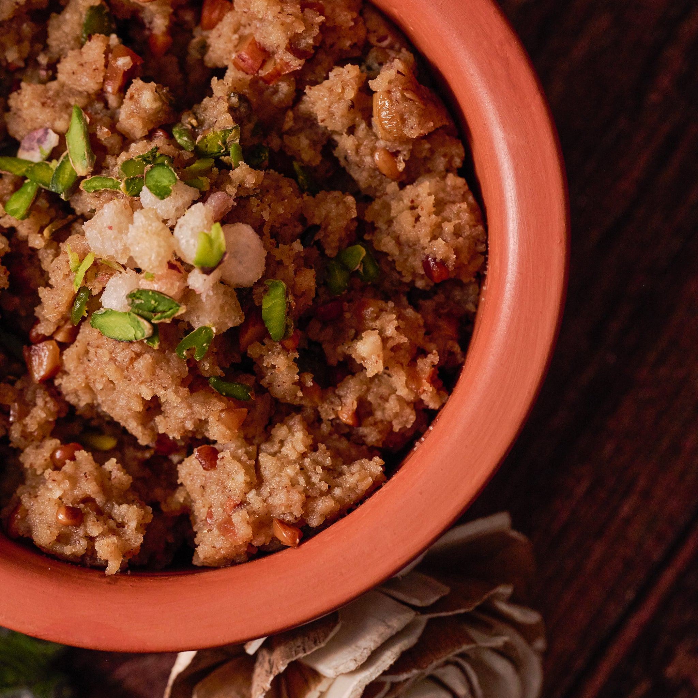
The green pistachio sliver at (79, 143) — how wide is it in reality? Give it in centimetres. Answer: 0.4 cm.
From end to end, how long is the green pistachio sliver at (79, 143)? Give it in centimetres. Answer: 1.4 cm.
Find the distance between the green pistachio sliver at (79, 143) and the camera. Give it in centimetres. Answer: 21.4 cm.
